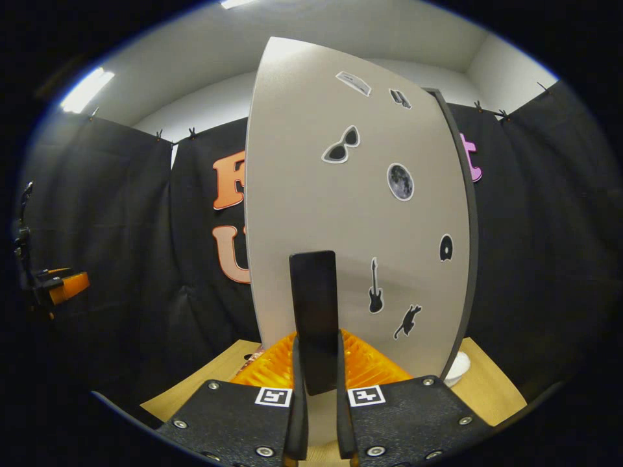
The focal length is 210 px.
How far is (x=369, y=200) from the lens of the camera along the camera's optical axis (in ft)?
0.46

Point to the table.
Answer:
(485, 388)

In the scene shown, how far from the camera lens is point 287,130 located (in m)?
0.13

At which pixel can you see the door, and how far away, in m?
(355, 213), 0.139 m

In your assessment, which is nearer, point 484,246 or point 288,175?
point 288,175

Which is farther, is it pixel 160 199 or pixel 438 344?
pixel 160 199

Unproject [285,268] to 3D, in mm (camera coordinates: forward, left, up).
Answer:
(126, 16, -25)

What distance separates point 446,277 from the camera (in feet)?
0.49

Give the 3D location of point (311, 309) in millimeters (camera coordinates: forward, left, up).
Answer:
(122, 0, -54)

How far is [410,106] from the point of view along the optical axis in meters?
0.15

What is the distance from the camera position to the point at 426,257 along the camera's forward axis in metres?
0.15

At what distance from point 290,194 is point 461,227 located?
0.490 feet

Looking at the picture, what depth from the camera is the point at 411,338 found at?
0.484 feet

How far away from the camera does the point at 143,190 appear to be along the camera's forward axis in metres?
0.30

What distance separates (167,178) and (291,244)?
40.0cm

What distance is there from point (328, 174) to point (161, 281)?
36.9cm

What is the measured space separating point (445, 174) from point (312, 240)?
13.5cm

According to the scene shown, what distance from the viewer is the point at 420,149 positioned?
0.482 feet
